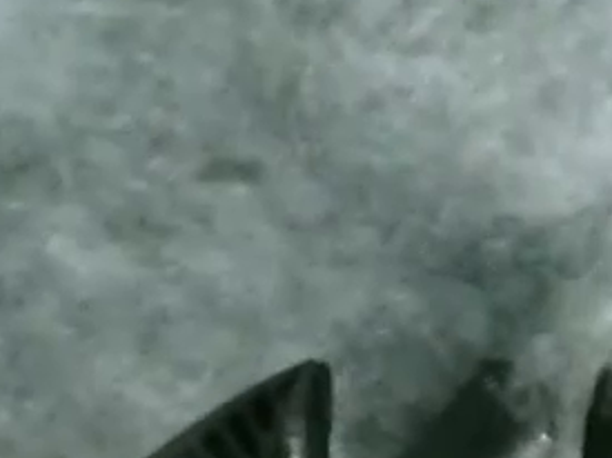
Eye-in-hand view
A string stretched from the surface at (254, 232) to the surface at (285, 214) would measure 0.6 cm.
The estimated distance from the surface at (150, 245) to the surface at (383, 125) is 4.2 cm.
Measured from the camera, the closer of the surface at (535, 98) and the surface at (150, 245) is the surface at (535, 98).
